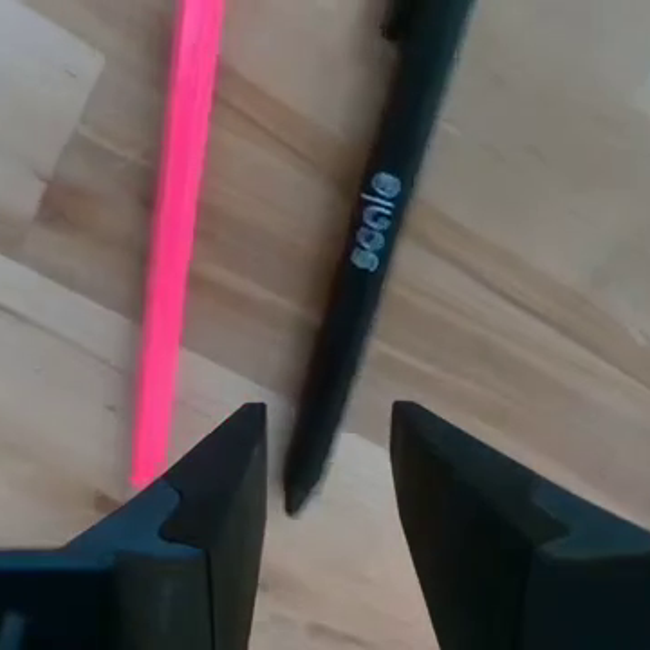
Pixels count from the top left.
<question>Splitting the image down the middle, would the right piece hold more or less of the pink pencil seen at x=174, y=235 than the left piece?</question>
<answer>less</answer>
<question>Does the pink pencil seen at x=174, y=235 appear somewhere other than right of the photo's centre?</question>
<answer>yes</answer>
